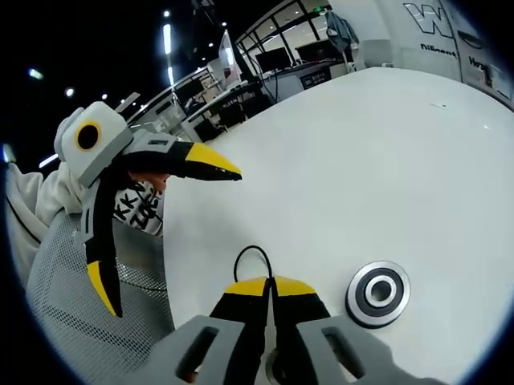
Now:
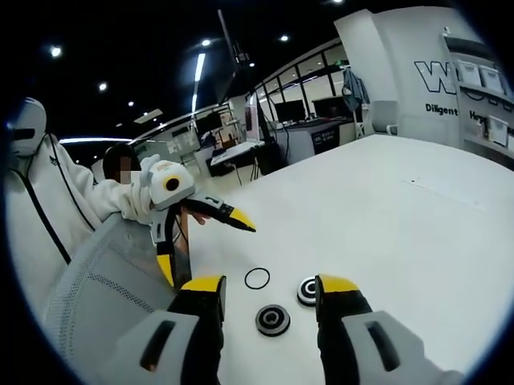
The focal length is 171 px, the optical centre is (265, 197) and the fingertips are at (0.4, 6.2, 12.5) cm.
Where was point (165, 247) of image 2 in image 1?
[95, 248]
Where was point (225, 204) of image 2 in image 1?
[178, 143]
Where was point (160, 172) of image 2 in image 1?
[71, 126]
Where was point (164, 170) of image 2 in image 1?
[75, 120]
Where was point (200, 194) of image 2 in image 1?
[141, 141]
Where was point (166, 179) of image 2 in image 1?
[77, 131]
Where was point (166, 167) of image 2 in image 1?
[80, 115]
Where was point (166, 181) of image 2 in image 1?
[77, 135]
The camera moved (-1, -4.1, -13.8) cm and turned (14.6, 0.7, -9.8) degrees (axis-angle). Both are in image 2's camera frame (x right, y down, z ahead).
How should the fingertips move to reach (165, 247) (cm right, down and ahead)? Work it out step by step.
Same point in image 1: (95, 248)
Lens distortion: too large to triangulate
Depth ≈ 20.7 cm
Right of the camera ≈ -14.4 cm
Down from the camera ≈ 7.2 cm
Offset = (right, down, depth) − fingertips = (-14.4, 7.2, 20.7) − (0.4, 6.2, 12.5) = (-14.8, 1.0, 8.2) cm
Would closing now pinch that exact spot? no
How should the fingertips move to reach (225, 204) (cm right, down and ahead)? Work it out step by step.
Same point in image 1: (178, 143)
Lens distortion: too large to triangulate
Depth ≈ 27.7 cm
Right of the camera ≈ -6.7 cm
Down from the camera ≈ 1.2 cm
Offset = (right, down, depth) − fingertips = (-6.7, 1.2, 27.7) − (0.4, 6.2, 12.5) = (-7.1, -5.0, 15.2) cm
Would closing now pinch that exact spot? no
